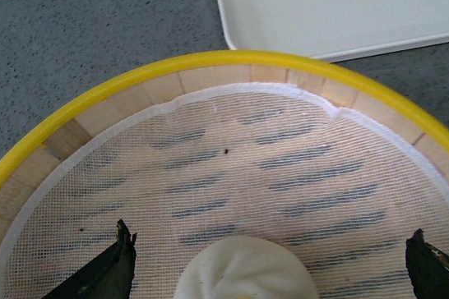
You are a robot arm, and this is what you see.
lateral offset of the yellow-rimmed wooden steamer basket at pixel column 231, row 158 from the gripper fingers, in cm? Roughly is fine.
1 centimetre left
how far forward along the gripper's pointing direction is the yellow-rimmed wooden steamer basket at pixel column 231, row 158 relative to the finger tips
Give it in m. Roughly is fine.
0.07 metres
